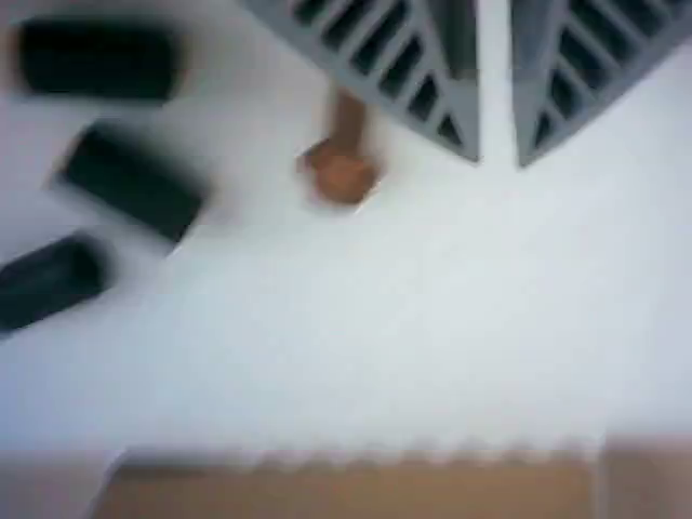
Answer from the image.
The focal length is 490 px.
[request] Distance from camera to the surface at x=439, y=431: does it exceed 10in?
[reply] Nope.
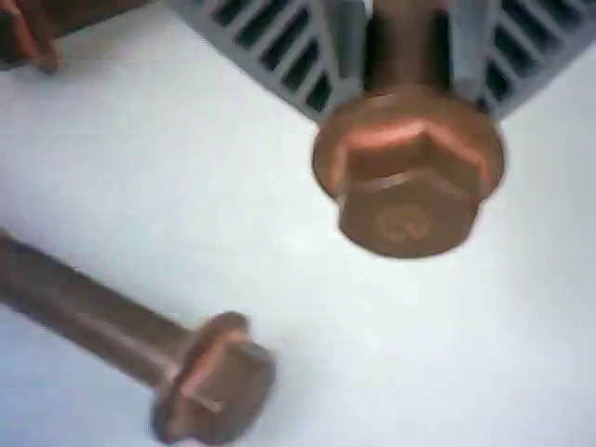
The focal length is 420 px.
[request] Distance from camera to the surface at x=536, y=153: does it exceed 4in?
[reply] Yep.
